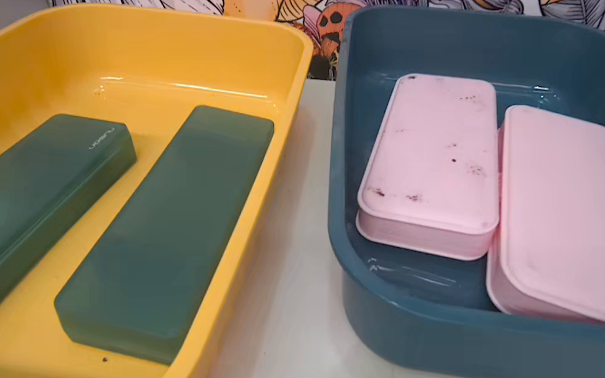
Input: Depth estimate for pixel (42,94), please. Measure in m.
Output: approx. 0.373 m
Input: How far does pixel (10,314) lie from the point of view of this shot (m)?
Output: approx. 0.232 m
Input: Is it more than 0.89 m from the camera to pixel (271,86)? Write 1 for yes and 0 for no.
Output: 0
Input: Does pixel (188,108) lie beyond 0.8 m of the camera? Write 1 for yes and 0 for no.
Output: 0
